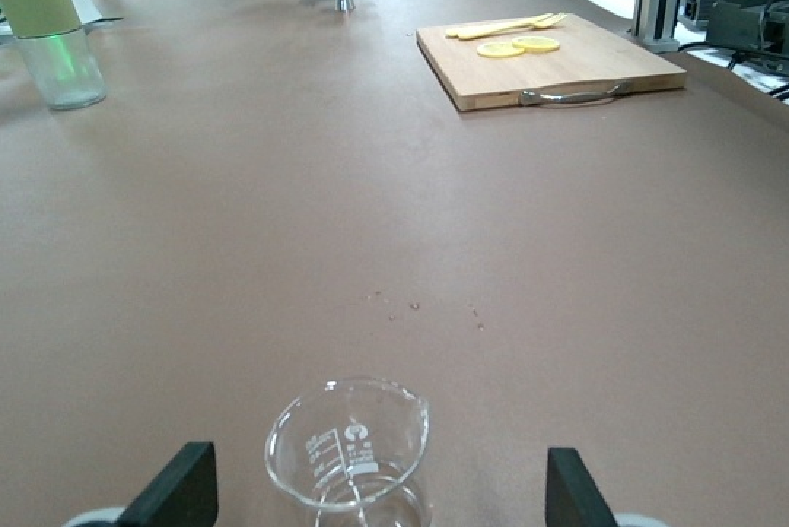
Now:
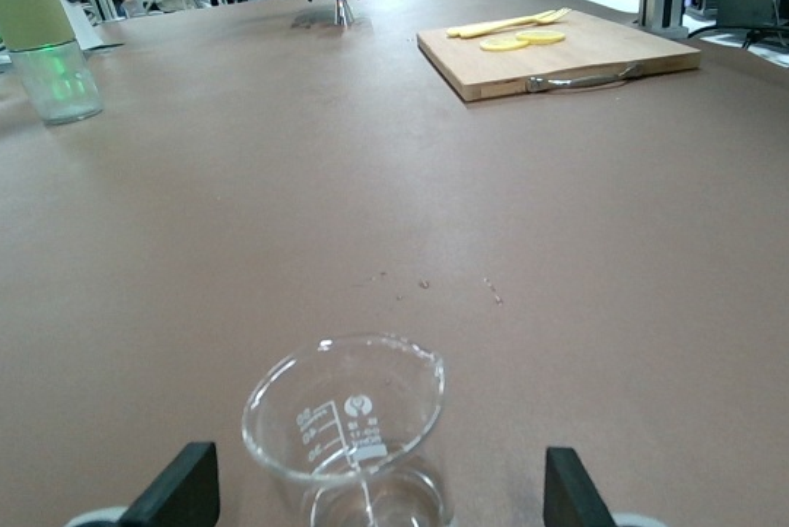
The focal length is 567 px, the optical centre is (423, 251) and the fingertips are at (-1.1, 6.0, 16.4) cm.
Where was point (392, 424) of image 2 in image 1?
[384, 448]
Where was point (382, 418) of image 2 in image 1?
[375, 442]
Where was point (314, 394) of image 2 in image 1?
[320, 424]
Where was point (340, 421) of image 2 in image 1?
[340, 444]
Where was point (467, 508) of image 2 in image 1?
[443, 516]
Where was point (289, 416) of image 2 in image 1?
[300, 443]
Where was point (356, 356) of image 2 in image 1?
[356, 395]
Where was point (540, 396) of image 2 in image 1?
[511, 418]
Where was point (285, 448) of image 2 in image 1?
[296, 470]
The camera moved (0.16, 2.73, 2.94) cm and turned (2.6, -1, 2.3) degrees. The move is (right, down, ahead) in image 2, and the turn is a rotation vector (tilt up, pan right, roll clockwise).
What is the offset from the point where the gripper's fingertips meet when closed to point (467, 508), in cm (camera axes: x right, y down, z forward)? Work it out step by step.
Match in image 1: (443, 516)
Lens distortion: small
With the camera's turn undone = (443, 516) rotated by (-2.6, 1, -2.3) degrees = (465, 547)
Disparity in y = 547 - 508 = 39 px
Pixels from centre = 547 - 251 = 296 px
Depth = (focal length * move down - pixels from centre * move ahead) / disparity = (567 * 2.73 - 296 * 2.94) / 39 = (1547.91 - 870.24) / 39 = 677.67 / 39 = 17.4 cm
Right of the camera = (x - centre x) * depth / focal length = (467 - 423) * 17.4 / 567 = 1.4 cm
Down from the camera = (y - centre y) * depth / focal length = (508 - 251) * 17.4 / 567 = 7.9 cm
Offset = (right, down, depth) - fingertips = (1.4, 7.9, 17.4) - (-1.1, 6.0, 16.4) = (2.5, 1.9, 1.0) cm
Between the fingers? no
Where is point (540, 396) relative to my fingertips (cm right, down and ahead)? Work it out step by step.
Match in image 1: (511, 418)
Lens distortion: small
With the camera's turn undone = (511, 418) rotated by (-2.6, 1, -2.3) degrees = (530, 443)
Disparity in y = 443 - 396 = 47 px
Pixels from centre = 443 - 251 = 192 px
Depth = (focal length * move down - pixels from centre * move ahead) / disparity = (567 * 2.73 - 192 * 2.94) / 47 = (1547.91 - 564.48) / 47 = 983.43 / 47 = 20.9 cm
Right of the camera = (x - centre x) * depth / focal length = (540 - 423) * 20.9 / 567 = 4.3 cm
Down from the camera = (y - centre y) * depth / focal length = (396 - 251) * 20.9 / 567 = 5.3 cm
Offset = (right, down, depth) - fingertips = (4.3, 5.3, 20.9) - (-1.1, 6.0, 16.4) = (5.4, -0.7, 4.5) cm
Between the fingers? no
